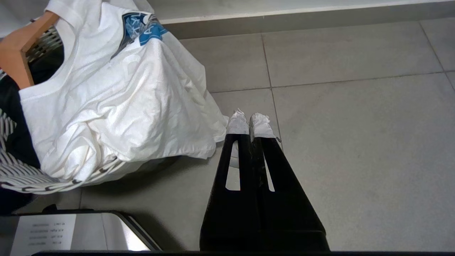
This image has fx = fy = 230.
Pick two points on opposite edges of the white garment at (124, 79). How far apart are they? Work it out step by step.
Real span ~ 33.7 cm
Edge pixels: (21, 98), (202, 65)
Apparent span = sqrt((202 - 21)**2 + (98 - 65)**2) = 184 px
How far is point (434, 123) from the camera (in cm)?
73.9
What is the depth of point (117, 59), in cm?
37.6
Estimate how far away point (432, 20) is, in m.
0.87
